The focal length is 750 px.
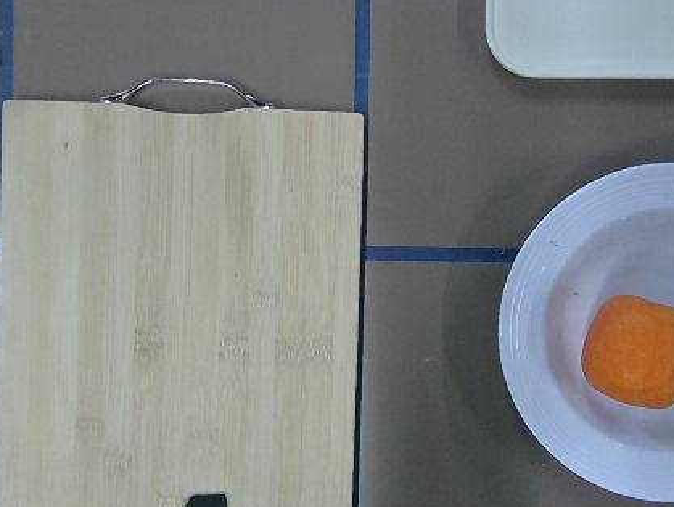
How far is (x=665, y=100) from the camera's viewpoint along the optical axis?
1.680 ft

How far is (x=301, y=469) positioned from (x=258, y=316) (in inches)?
4.33

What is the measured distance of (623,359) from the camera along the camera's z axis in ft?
1.547

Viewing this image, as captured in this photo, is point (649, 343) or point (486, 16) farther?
point (486, 16)

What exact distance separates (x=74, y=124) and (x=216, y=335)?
17.1cm

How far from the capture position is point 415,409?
1.714 feet

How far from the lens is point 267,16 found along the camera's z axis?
0.519m

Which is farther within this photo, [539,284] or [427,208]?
[427,208]

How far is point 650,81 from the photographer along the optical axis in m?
0.512

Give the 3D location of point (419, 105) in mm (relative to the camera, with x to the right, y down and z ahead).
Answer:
(57, -103, 517)

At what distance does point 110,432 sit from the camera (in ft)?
1.691

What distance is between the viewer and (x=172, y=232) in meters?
0.514

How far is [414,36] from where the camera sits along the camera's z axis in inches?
20.33

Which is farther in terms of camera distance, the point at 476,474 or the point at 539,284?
the point at 476,474

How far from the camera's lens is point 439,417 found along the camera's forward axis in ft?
1.713

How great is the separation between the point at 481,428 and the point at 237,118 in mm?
275

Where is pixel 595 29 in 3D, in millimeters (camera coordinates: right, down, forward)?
(179, -154, 510)

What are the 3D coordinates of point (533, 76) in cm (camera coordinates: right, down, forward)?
(13.4, -12.1, 50.5)

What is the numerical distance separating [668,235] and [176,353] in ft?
1.127

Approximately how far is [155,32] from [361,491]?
1.144 ft

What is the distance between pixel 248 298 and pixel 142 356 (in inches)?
3.23
